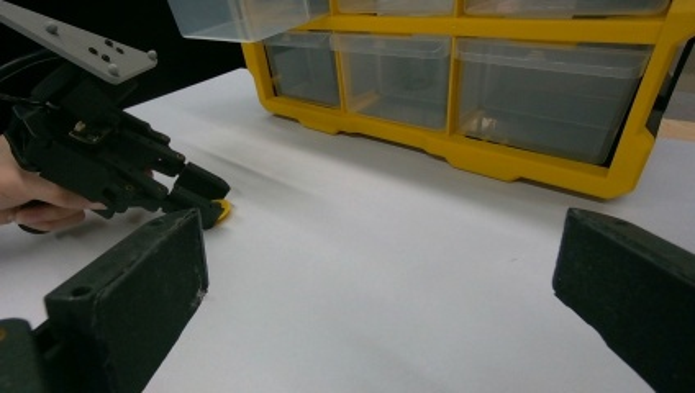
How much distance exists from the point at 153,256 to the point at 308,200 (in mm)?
224

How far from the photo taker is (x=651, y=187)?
0.863 feet

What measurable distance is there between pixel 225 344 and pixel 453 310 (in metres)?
0.124

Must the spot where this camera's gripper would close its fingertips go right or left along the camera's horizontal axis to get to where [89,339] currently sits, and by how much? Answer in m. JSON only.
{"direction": "left", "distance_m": 0.050}

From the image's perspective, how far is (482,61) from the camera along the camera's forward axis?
0.255 m

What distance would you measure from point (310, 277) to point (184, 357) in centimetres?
8.1

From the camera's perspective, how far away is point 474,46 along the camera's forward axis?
0.255 m

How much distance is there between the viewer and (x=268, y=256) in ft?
0.800

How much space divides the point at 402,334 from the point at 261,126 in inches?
12.92

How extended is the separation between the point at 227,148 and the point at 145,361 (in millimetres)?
355

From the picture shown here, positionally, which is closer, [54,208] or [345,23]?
[54,208]

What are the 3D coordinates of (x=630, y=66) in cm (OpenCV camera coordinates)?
(16.3, -7.5, 20.3)

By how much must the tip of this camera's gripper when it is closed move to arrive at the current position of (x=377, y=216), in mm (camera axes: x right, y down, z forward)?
(14, 9, 153)

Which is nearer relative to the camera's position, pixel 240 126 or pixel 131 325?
pixel 131 325

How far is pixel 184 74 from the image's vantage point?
1.038 metres

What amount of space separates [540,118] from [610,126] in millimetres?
43

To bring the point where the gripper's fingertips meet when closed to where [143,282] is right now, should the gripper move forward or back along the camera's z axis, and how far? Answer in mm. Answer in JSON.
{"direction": "back", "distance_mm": 45}

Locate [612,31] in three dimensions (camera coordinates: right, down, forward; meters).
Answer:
(0.152, -0.094, 0.203)

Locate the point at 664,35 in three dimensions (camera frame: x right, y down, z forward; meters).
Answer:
(0.168, -0.085, 0.188)

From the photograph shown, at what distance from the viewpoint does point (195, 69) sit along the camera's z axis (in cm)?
106.0

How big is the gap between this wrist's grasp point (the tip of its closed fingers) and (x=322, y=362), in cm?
10.1

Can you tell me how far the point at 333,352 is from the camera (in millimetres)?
179

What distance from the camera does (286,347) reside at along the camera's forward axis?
0.605ft

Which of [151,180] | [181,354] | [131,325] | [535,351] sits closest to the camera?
[131,325]

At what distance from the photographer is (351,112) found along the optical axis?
374 millimetres

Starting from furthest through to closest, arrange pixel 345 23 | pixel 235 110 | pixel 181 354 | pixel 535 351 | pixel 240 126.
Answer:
pixel 235 110
pixel 240 126
pixel 345 23
pixel 181 354
pixel 535 351

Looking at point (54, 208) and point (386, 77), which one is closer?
point (54, 208)
